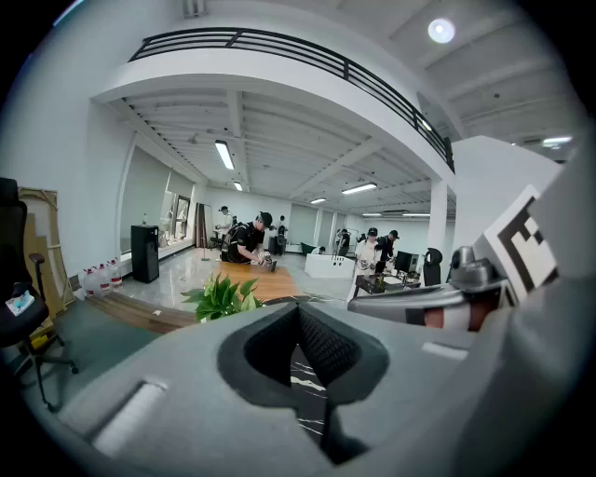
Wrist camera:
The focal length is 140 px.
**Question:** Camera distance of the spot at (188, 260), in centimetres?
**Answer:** Close to 348.2 centimetres.

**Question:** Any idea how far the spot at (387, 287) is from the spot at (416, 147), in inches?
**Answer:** Straight line: 77.8 inches.

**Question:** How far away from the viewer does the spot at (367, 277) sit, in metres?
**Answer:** The depth is 1.891 metres.

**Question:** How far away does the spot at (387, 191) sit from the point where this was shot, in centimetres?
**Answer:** It's roughly 355.5 centimetres from the lens.

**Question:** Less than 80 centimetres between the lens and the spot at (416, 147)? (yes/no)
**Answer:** no

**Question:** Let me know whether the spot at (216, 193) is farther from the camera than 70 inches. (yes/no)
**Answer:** yes

